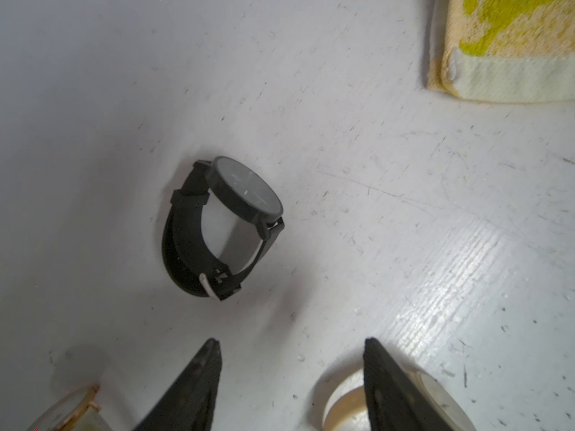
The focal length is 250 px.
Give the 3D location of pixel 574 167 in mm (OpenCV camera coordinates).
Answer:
(153, -24, 129)

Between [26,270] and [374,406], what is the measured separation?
0.201m

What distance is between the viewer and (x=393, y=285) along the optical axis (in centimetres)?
13.5

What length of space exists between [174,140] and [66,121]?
6.9cm

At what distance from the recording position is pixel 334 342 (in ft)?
0.452

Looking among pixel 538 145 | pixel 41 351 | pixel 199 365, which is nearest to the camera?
pixel 199 365

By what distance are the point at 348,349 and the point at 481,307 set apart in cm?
7.4

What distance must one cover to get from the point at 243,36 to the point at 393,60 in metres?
0.087

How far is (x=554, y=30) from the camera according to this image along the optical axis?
11.5cm

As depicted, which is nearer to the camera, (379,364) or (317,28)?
(379,364)

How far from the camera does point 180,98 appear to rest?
14.5 centimetres

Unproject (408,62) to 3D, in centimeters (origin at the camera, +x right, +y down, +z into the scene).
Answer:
(6.8, -8.0, 13.6)

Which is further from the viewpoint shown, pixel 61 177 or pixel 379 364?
pixel 61 177

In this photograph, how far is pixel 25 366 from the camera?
151 mm

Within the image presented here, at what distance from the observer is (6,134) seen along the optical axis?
15.3cm

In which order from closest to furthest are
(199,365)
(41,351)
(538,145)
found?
(199,365), (538,145), (41,351)

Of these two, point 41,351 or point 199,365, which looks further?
point 41,351

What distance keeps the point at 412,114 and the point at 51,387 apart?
0.256m

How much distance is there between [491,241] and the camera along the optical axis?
13.2 cm

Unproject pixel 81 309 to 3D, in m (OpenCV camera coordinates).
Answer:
(-0.122, 0.052, 0.149)

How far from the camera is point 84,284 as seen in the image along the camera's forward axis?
0.149 meters

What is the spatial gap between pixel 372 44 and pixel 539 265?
0.143m

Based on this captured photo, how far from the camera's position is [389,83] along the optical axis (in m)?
0.136
